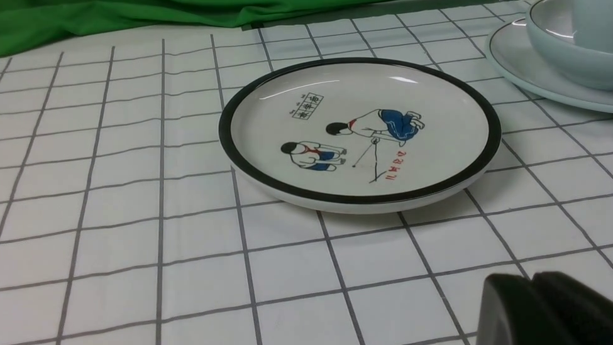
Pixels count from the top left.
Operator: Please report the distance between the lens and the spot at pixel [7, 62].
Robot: The depth is 0.544 m.
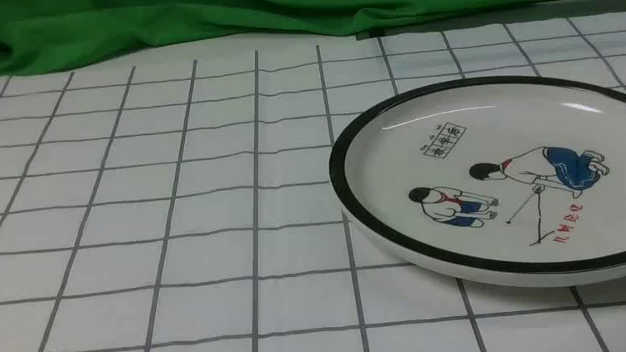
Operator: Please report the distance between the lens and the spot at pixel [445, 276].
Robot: The depth is 0.356 m.
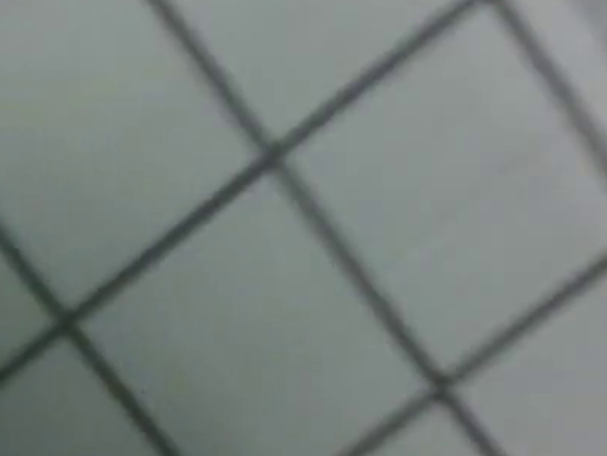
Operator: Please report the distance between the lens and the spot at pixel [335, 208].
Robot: The depth is 0.226 m.
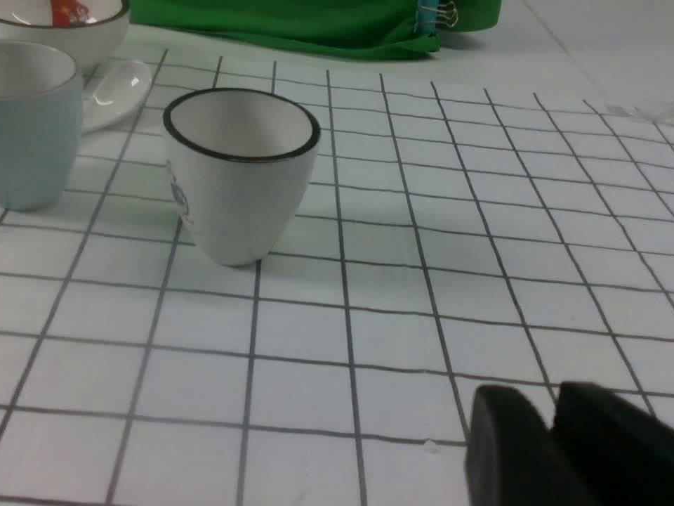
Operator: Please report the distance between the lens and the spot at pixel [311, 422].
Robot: The depth is 0.275 m.
